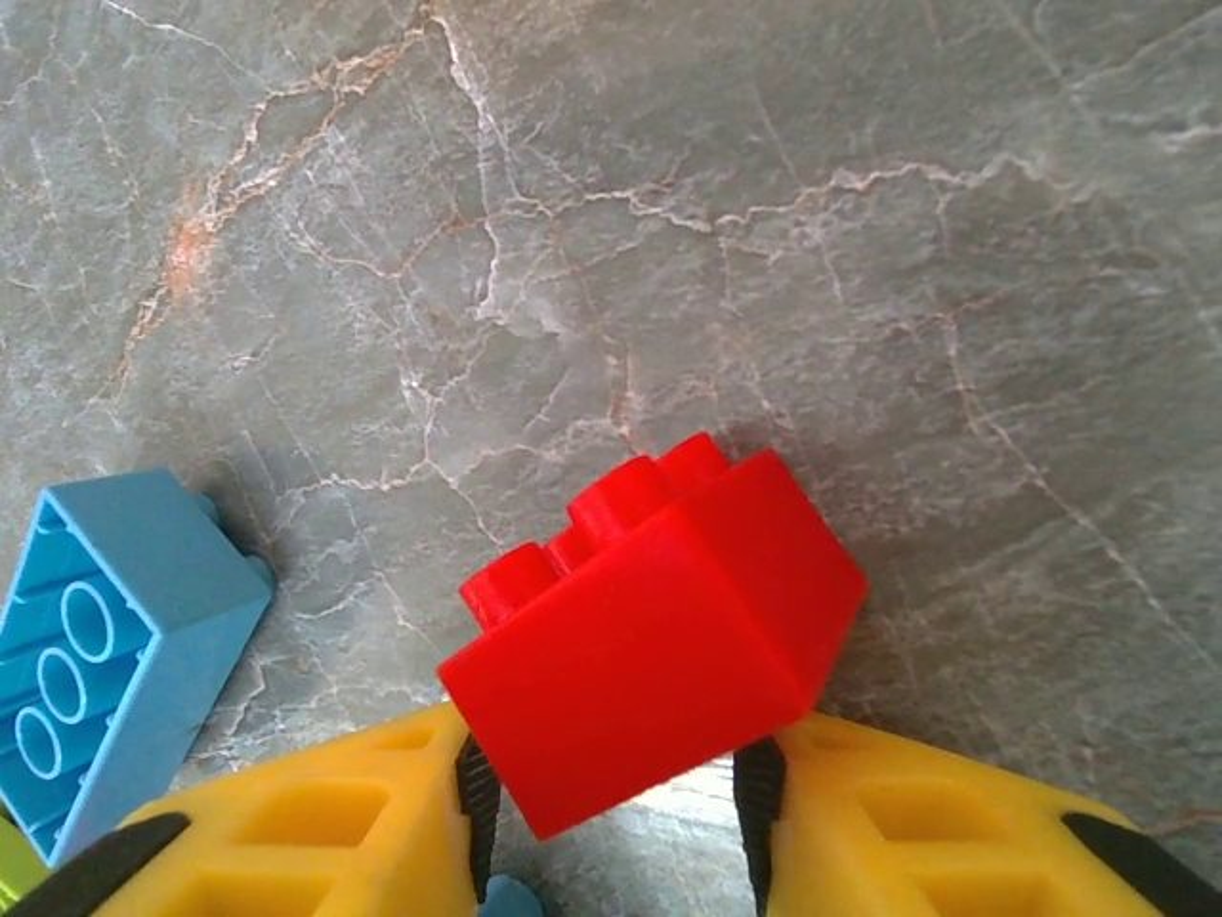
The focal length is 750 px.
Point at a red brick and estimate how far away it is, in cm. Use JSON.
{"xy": [650, 602], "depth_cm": 6.4}
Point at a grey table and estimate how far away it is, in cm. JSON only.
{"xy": [802, 230], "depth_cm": 8.1}
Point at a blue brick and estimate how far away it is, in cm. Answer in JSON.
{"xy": [105, 652], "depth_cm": 11.2}
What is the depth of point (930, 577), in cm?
8.1
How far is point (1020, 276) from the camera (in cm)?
7.3
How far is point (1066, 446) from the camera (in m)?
0.073
